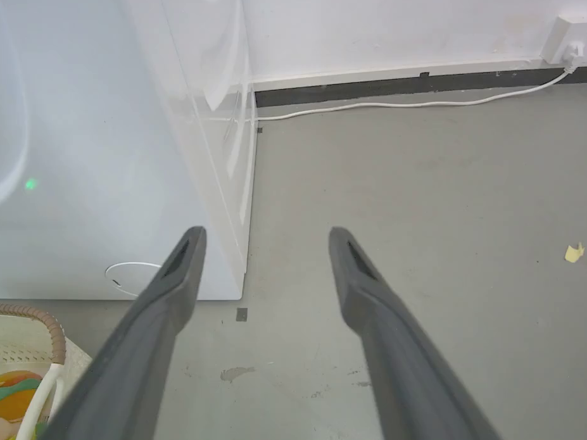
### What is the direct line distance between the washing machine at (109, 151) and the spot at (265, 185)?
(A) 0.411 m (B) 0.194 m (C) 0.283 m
(A) 0.411 m

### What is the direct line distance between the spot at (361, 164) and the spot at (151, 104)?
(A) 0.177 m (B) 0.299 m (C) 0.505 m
(C) 0.505 m

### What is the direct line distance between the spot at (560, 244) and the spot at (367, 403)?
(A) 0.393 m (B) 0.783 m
(A) 0.393 m

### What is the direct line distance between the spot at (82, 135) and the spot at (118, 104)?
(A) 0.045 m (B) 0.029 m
(A) 0.045 m

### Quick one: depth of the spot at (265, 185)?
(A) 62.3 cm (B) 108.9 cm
(A) 62.3 cm

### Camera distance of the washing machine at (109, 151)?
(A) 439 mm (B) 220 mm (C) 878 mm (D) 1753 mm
(B) 220 mm

